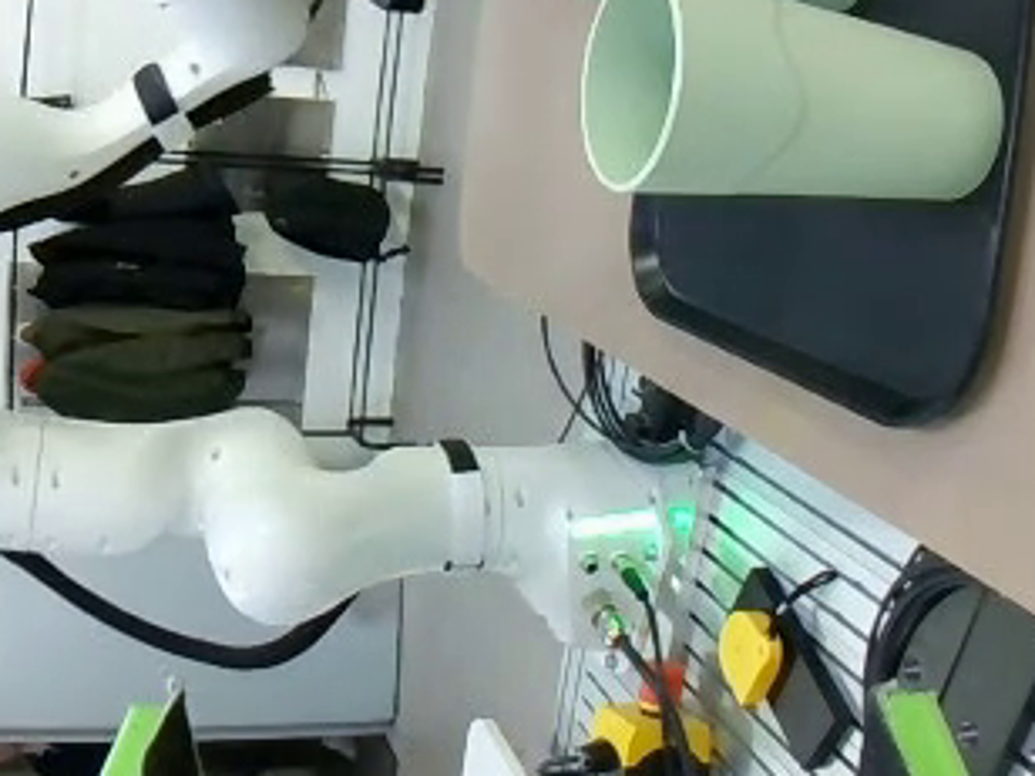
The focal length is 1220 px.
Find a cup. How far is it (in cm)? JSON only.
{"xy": [720, 85], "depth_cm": 41.4}
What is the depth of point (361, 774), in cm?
491.7
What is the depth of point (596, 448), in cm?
104.2
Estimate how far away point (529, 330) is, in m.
3.361
